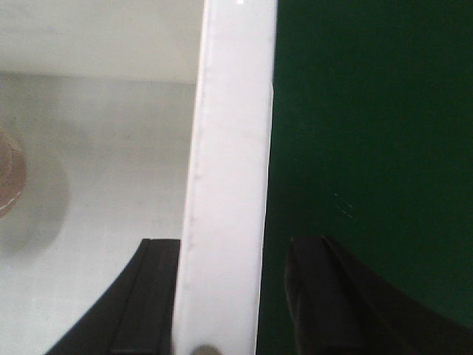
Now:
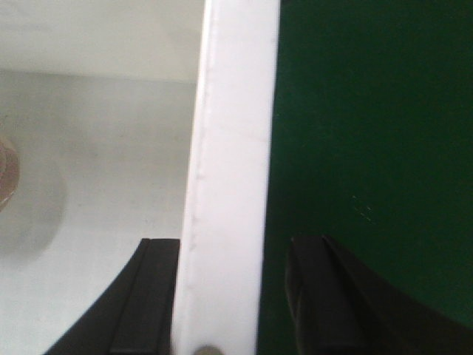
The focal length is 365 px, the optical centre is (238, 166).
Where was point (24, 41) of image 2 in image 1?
[14, 41]
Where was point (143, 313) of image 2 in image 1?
on the gripper
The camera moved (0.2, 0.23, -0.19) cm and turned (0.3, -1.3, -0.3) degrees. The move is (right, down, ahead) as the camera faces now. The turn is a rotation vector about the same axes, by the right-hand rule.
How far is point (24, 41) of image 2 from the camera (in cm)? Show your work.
Same point in image 1: (14, 41)
Lens distortion: small
Corrected for the turn = (14, 41) rotated by (-0.3, 1.3, 0.3) degrees = (26, 44)
Shift in y = 44 - 41 = 3 px, too small to triangulate
Depth ≈ 25.7 cm
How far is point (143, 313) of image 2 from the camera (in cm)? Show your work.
Same point in image 1: it moves with the camera, so can't triangulate
Depth ≈ 7.9 cm
